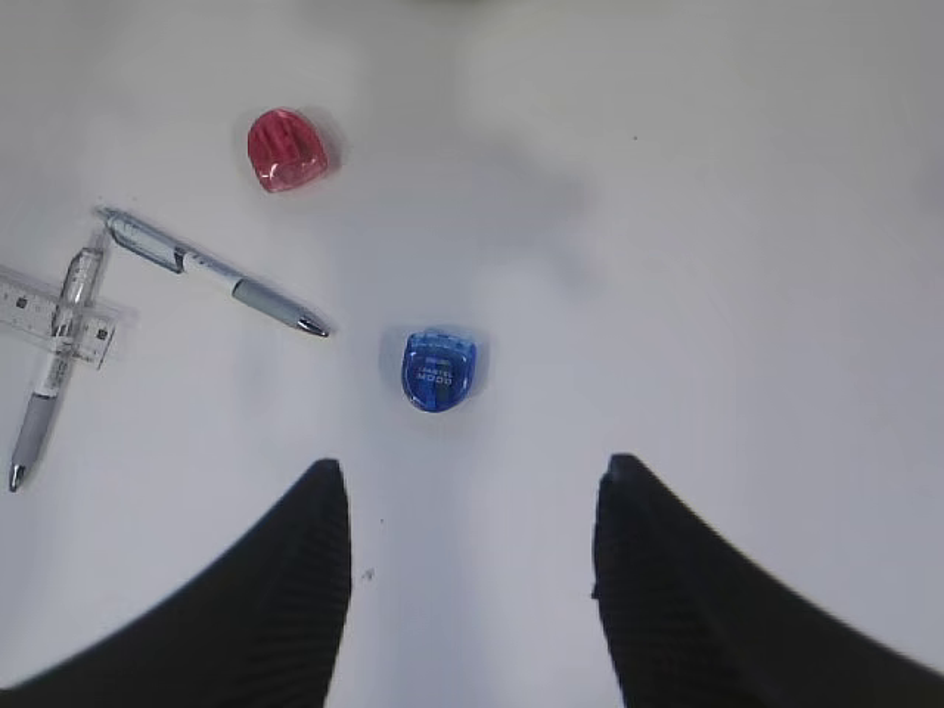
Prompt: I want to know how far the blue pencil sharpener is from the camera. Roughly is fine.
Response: 37 cm

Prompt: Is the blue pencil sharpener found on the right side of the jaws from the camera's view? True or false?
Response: false

